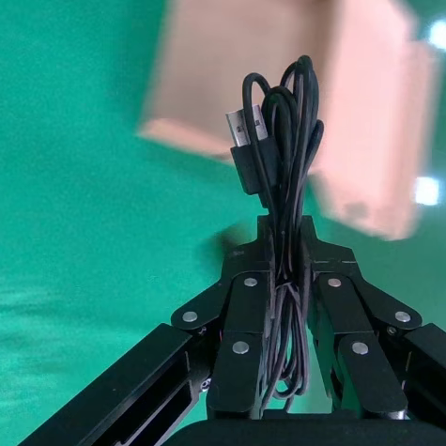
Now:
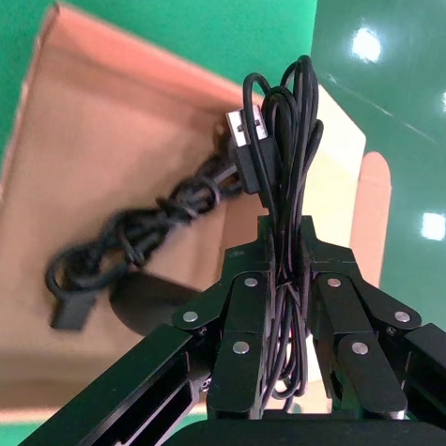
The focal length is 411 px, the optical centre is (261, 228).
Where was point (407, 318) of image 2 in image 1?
on the gripper
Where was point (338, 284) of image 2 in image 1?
on the gripper
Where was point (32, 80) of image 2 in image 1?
out of view
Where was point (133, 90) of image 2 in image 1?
out of view
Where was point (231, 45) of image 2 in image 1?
out of view
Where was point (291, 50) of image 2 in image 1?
out of view
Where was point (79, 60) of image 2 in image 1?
out of view
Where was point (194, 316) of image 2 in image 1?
on the gripper
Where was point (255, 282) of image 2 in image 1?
on the gripper
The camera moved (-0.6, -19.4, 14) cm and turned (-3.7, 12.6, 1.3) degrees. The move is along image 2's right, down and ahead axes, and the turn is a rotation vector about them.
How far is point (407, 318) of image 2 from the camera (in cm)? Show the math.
Same point in image 1: it moves with the camera, so can't triangulate
Depth: about 9.9 cm
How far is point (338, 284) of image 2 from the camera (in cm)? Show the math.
Same point in image 1: it moves with the camera, so can't triangulate
Depth: about 11.2 cm
